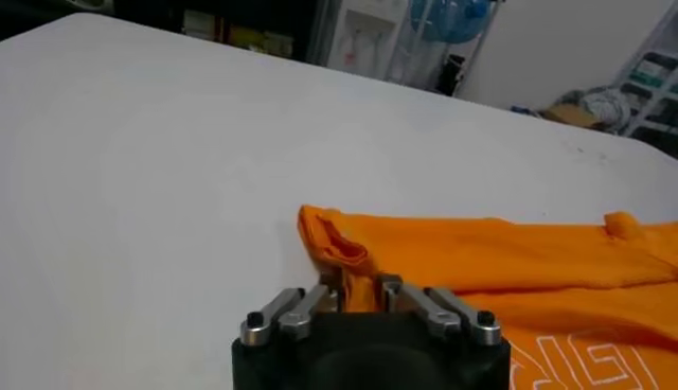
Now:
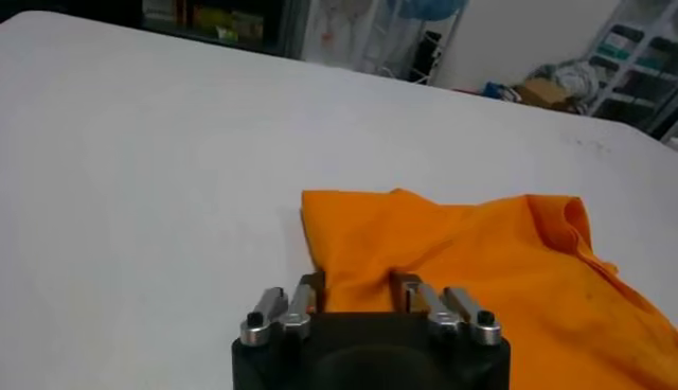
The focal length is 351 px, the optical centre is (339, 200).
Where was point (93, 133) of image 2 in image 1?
[113, 101]
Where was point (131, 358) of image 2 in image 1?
[111, 255]
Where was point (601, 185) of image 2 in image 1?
[594, 188]
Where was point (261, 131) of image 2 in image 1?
[259, 113]
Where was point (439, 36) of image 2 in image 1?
[462, 59]
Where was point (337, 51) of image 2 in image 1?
[361, 69]
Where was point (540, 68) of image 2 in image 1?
[568, 94]
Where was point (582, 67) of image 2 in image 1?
[612, 93]
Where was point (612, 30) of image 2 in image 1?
[645, 57]
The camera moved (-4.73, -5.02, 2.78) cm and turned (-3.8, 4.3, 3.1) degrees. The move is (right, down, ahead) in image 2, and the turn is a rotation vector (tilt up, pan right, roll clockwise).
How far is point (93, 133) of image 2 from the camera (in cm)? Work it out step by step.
In image 1: (113, 101)
Lens distortion: small
Without the rotation = (113, 101) rotated by (3.8, -4.3, -3.1) degrees = (62, 83)
Disparity in y = 83 - 133 = -50 px
Pixels from centre = 83 - 200 = -117 px
Depth = (focal length × move down - pixels from centre × move ahead) / disparity = (351 × (-5.02) - (-117) × 2.78) / (-50) = (-1762.02 - (-325.26)) / (-50) = -1436.76 / (-50) = 28.7 cm
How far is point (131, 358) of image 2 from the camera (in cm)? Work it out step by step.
In image 1: (111, 255)
Lens distortion: small
Without the rotation = (111, 255) rotated by (3.8, -4.3, -3.1) degrees = (77, 247)
Disparity in y = 247 - 358 = -111 px
Pixels from centre = 247 - 200 = 47 px
Depth = (focal length × move down - pixels from centre × move ahead) / disparity = (351 × (-5.02) - 47 × 2.78) / (-111) = (-1762.02 - 130.66) / (-111) = -1892.68 / (-111) = 17.1 cm
